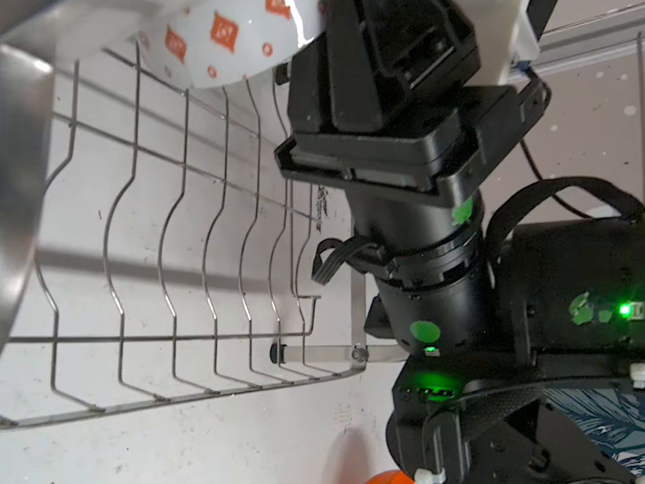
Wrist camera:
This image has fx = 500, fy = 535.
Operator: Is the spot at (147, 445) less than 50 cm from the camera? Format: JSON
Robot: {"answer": true}
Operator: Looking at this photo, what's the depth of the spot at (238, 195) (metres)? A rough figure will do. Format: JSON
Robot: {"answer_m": 0.39}
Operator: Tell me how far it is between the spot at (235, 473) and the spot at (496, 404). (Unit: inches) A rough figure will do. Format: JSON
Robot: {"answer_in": 8}
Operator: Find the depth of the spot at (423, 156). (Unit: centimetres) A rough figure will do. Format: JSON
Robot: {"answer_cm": 18}
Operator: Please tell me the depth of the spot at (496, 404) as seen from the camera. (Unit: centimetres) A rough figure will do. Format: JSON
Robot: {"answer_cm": 25}
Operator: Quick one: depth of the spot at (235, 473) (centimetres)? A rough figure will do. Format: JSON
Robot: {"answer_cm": 36}
